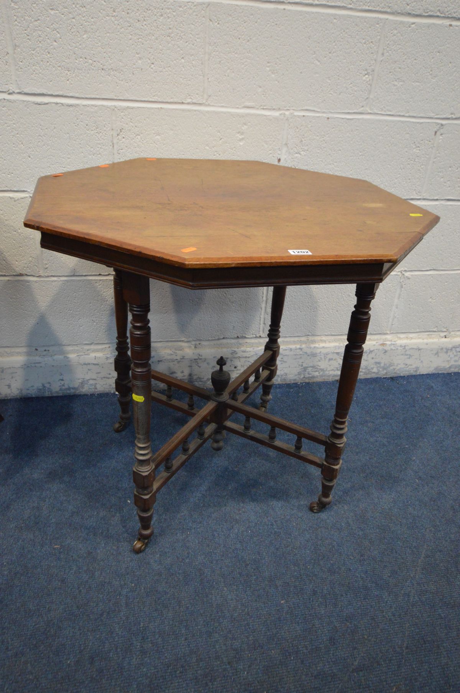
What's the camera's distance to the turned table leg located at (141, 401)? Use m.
1.308 m.
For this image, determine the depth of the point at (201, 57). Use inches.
63.6 in.
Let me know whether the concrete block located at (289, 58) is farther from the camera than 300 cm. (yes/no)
No.
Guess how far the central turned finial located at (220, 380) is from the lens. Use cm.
166.1 cm.
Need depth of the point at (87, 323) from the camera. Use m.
1.898 m.
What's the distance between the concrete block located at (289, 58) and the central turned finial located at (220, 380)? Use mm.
878 mm.
